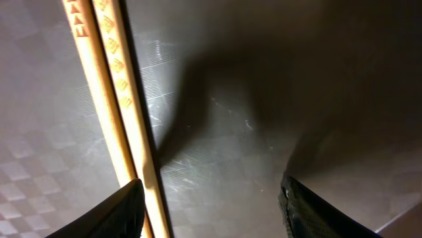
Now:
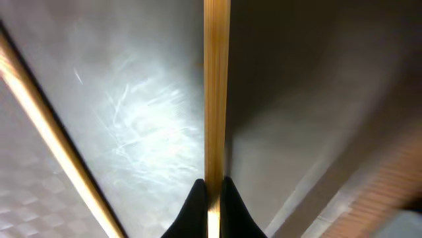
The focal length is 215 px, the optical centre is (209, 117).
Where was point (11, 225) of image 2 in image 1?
[14, 215]
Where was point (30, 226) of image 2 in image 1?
[37, 220]
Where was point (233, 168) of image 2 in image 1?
hidden
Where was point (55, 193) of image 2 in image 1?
[79, 187]
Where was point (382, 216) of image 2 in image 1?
out of view
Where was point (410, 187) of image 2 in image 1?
out of view
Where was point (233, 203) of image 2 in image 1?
on the gripper
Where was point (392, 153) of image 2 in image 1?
out of view
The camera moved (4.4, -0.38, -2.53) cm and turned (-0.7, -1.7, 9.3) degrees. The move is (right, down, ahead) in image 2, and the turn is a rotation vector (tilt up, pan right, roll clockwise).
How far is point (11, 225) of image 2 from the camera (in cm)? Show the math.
Same point in image 1: (14, 215)
Lens distortion: small
Without the rotation = (14, 215) rotated by (0.7, 1.7, -9.3) degrees = (44, 238)
Disparity in x = 44 − 11 = 33 px
Pixels from centre = 44 − 209 = -165 px
Depth = (focal length × move right − pixels from centre × move ahead) ÷ disparity = (215 × 4.4 − (-165) × (-2.53)) ÷ 33 = (946 − 417.45) ÷ 33 = 528.55 ÷ 33 = 16.0 cm
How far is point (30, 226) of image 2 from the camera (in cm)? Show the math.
Same point in image 1: (37, 220)
Lens distortion: small
Without the rotation = (37, 220) rotated by (0.7, 1.7, -9.3) degrees = (66, 240)
Disparity in x = 66 − 30 = 36 px
Pixels from centre = 66 − 209 = -143 px
Depth = (focal length × move right − pixels from centre × move ahead) ÷ disparity = (215 × 4.4 − (-143) × (-2.53)) ÷ 36 = (946 − 361.79) ÷ 36 = 584.21 ÷ 36 = 16.2 cm
